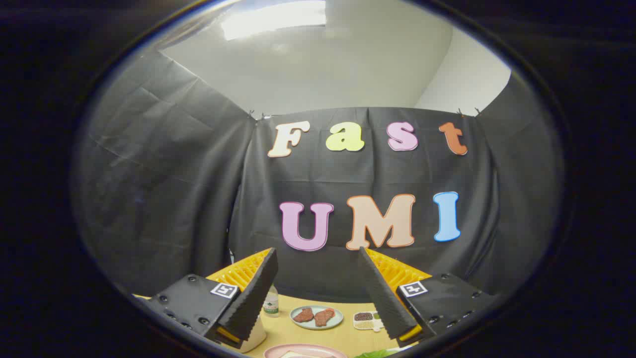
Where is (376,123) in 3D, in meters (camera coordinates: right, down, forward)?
(0.345, -0.445, 0.919)

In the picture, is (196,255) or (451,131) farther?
(451,131)

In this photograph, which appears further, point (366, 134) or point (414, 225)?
point (366, 134)

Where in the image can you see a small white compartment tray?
[367, 324]

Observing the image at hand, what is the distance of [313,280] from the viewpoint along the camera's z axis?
72.3cm

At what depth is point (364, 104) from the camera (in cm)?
213.2

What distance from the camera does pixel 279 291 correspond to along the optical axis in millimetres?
723

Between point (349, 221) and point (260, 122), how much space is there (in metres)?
1.102

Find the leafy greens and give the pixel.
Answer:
[378, 353]

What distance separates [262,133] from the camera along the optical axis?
44.29 inches

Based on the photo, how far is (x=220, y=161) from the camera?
2.907 feet

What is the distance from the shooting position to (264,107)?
215.4cm

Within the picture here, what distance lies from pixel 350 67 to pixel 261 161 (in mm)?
1771

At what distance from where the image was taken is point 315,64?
148.4cm

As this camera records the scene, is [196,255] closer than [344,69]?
Yes

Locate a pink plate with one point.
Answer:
(304, 351)

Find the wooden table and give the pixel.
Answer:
(283, 328)

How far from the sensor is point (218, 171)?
86.9cm

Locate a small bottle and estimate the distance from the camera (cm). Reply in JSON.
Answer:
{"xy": [271, 301], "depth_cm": 40.8}

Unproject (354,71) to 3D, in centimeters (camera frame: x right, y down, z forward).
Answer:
(41.7, -167.2, 157.1)

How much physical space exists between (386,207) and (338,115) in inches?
29.74

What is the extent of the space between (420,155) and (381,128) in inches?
12.05
